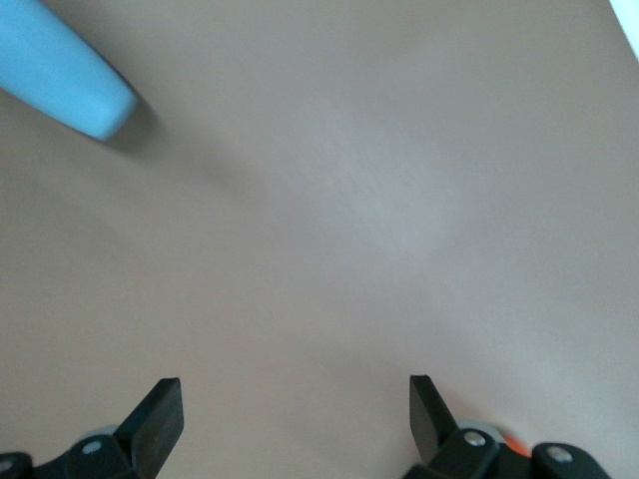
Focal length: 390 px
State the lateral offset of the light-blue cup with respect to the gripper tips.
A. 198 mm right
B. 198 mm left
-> B
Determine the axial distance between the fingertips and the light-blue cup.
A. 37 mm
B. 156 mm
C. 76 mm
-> B
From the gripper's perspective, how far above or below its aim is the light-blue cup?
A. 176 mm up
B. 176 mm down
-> A
